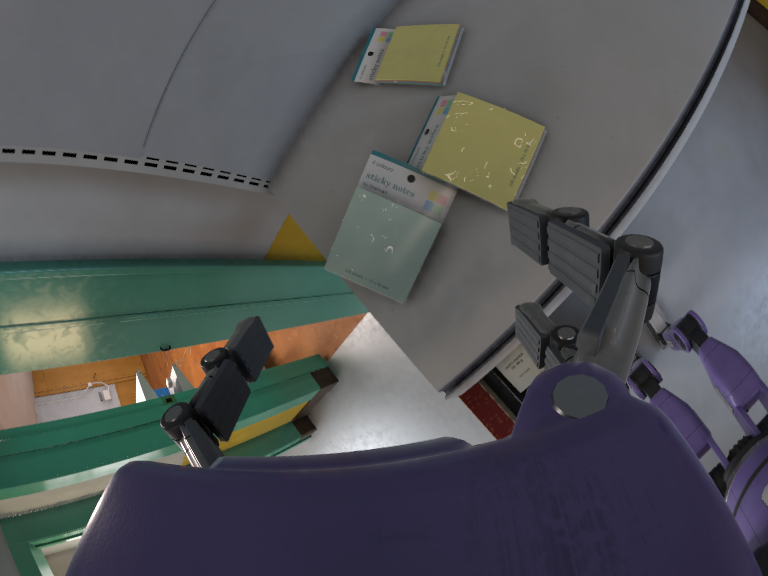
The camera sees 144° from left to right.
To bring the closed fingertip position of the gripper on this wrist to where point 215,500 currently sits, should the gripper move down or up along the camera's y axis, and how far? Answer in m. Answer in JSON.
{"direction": "down", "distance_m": 0.018}

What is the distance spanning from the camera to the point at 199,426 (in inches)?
3.28

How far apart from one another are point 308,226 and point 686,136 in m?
0.40

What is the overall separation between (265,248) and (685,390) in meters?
1.71

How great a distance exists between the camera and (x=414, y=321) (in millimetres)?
271

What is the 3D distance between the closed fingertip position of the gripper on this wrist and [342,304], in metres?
0.93

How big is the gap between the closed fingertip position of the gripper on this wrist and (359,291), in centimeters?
15.7

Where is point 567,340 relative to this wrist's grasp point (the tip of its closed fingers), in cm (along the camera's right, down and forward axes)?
(7.7, 1.4, -3.5)

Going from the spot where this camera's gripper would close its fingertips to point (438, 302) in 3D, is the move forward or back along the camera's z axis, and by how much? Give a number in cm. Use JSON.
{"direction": "forward", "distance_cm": 11.2}

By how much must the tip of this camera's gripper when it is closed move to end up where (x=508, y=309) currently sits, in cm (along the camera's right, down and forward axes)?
(9.7, 0.9, 8.0)

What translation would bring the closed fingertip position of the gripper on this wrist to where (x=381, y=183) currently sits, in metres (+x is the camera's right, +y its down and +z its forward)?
(-0.003, -0.096, 0.099)

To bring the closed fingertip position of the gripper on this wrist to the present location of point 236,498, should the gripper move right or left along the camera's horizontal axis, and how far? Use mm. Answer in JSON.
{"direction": "left", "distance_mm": 18}

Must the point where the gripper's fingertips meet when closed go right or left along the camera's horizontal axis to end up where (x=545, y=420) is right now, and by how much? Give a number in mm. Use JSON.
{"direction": "right", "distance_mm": 18}

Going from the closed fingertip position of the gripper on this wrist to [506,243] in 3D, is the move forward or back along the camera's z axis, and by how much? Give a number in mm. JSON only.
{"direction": "forward", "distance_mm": 78}

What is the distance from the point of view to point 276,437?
5.746 feet

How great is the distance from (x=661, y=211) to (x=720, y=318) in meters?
0.57

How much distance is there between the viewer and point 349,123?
0.30 meters

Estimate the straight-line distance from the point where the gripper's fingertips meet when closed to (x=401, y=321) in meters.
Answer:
0.13

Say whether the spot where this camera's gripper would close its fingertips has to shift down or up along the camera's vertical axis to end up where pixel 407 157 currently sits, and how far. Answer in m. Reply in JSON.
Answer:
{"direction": "up", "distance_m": 0.130}

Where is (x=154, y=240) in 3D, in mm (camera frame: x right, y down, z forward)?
(-372, -77, 394)
